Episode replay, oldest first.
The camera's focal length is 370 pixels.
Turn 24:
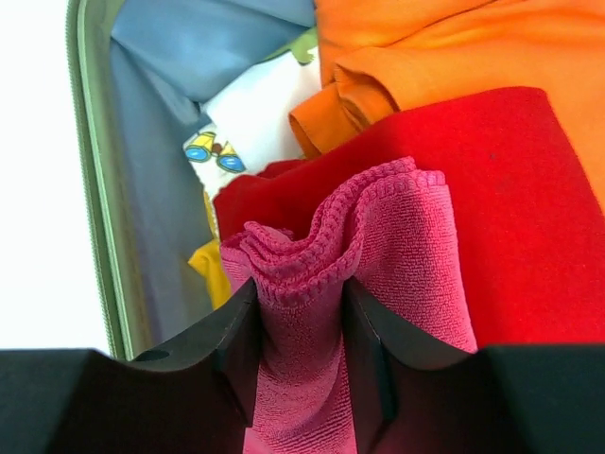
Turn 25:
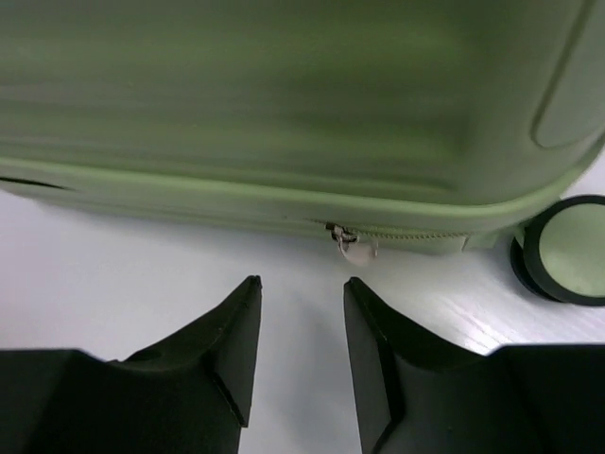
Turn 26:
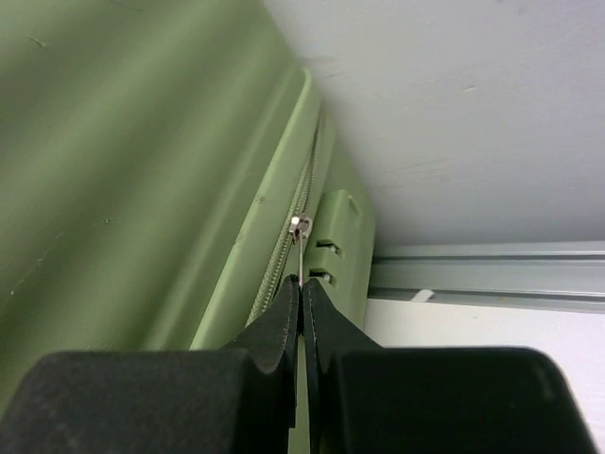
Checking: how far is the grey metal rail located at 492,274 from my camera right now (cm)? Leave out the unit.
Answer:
24.8
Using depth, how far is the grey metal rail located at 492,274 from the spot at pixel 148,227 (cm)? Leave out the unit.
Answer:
21.9
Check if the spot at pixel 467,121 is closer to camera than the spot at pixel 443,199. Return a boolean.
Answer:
True
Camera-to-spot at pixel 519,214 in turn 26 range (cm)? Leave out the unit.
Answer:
24.1
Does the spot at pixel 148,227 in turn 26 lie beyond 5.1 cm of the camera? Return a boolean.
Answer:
True
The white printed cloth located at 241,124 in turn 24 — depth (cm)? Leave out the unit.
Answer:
22.2
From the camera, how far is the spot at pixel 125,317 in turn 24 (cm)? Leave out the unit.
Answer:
15.9
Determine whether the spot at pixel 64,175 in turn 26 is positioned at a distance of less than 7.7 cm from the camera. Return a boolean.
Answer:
False
